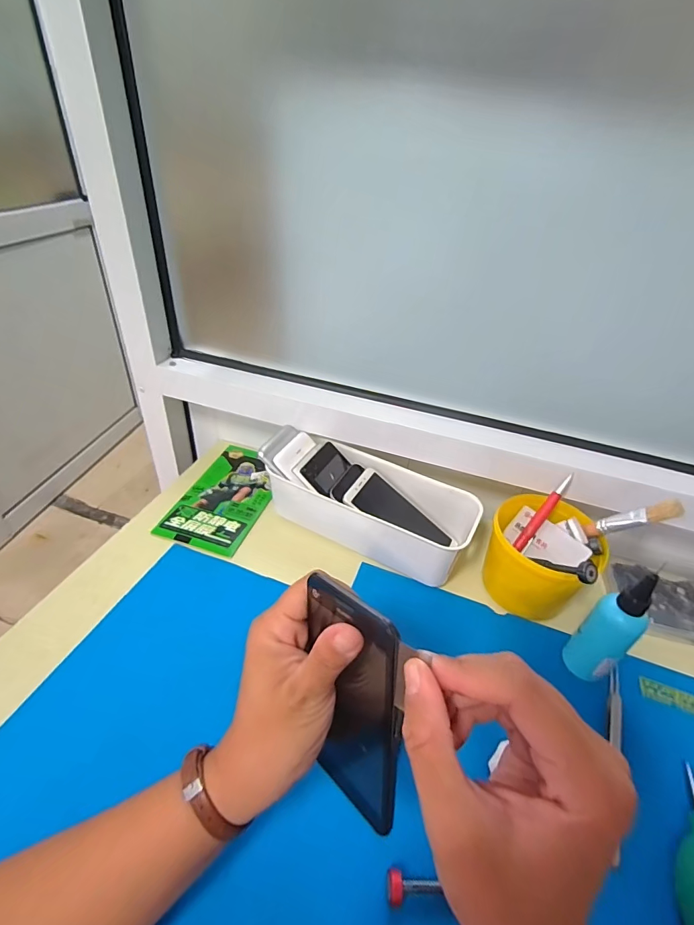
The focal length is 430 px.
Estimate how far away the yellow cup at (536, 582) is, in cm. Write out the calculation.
Edge pixels: (541, 495), (541, 622)
True span ≈ 13.9 cm
Span in the image = 622 − 495 = 127 px
Distance = focal length × true span ÷ span in the image = 430 × 13.9 ÷ 127 = 47.1 cm
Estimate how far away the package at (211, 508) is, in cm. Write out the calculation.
Edge pixels: (256, 452), (175, 542)
True span ≈ 16.3 cm
Span in the image = √((256 − 175)² + (542 − 452)²) = 121 px
Distance = focal length × true span ÷ span in the image = 430 × 16.3 ÷ 121 = 57.9 cm
